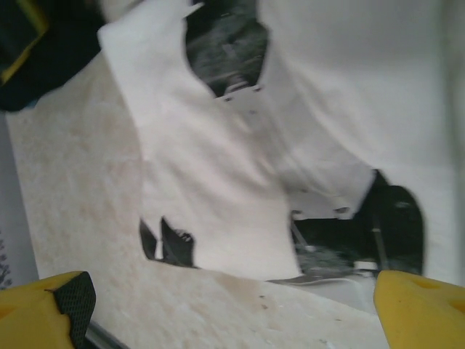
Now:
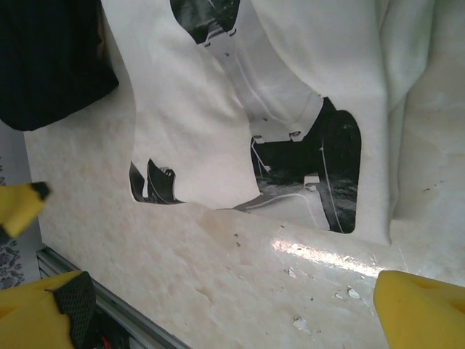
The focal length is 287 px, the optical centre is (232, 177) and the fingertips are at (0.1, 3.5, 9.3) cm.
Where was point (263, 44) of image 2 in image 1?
[297, 106]
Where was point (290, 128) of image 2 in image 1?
[335, 203]
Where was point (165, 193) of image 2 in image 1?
[183, 257]
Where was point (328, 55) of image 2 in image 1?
[383, 127]
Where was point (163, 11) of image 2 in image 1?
[176, 61]
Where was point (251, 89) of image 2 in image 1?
[284, 154]
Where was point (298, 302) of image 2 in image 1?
out of view
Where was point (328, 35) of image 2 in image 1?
[383, 103]
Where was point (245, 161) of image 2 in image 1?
[282, 239]
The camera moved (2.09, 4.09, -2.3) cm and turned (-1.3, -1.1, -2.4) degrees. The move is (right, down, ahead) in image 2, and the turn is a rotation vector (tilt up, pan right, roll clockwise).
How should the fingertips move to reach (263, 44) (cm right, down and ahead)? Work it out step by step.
Same point in image 1: (297, 106)
Lens distortion: small
Corrected for the turn = (297, 106) rotated by (1.3, 1.1, 2.4) degrees = (306, 102)
Parallax in y = 102 - 44 = 58 px
Pixels from centre = 102 - 177 = -75 px
Depth = (focal length * move down - pixels from centre * move ahead) / parallax = (287 * 4.09 - (-75) * (-2.3)) / 58 = (1173.83 - 172.5) / 58 = 1001.33 / 58 = 17.3 cm
Right of the camera = (x - centre x) * depth / focal length = (263 - 232) * 17.3 / 287 = 1.9 cm
Down from the camera = (y - centre y) * depth / focal length = (44 - 177) * 17.3 / 287 = -8.0 cm
Offset = (right, down, depth) - fingertips = (1.9, -8.0, 17.3) - (0.1, 3.5, 9.3) = (1.8, -11.5, 8.0) cm
Would closing now pinch that exact spot? no
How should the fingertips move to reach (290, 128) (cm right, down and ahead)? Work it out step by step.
Same point in image 1: (335, 203)
Lens distortion: small
Corrected for the turn = (335, 203) rotated by (1.3, 1.1, 2.4) degrees = (340, 201)
Parallax in y = 201 - 128 = 73 px
Pixels from centre = 201 - 177 = 24 px
Depth = (focal length * move down - pixels from centre * move ahead) / parallax = (287 * 4.09 - 24 * (-2.3)) / 73 = (1173.83 - (-55.2)) / 73 = 1229.03 / 73 = 16.8 cm
Right of the camera = (x - centre x) * depth / focal length = (290 - 232) * 16.8 / 287 = 3.4 cm
Down from the camera = (y - centre y) * depth / focal length = (128 - 177) * 16.8 / 287 = -2.9 cm
Offset = (right, down, depth) - fingertips = (3.4, -2.9, 16.8) - (0.1, 3.5, 9.3) = (3.3, -6.4, 7.5) cm
Would closing now pinch that exact spot? no
